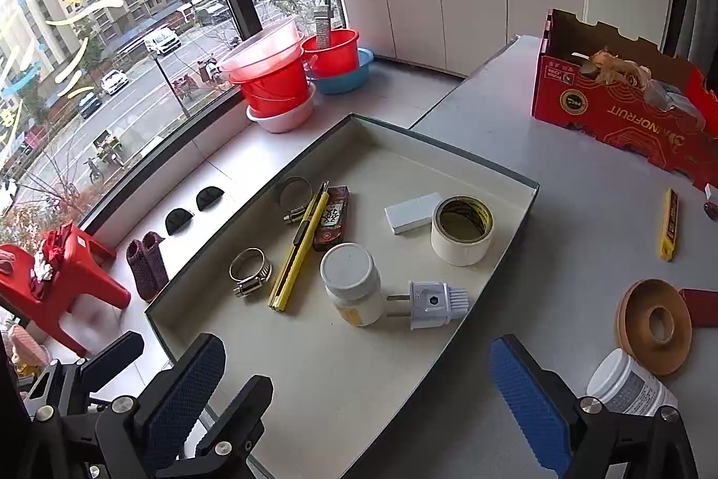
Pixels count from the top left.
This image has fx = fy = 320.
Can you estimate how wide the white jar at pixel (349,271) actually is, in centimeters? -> 3.1 centimeters
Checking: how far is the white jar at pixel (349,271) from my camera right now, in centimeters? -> 18.2 centimeters
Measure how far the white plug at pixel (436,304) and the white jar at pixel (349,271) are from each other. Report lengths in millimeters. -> 69 millimeters
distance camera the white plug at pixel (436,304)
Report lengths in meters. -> 0.210 meters
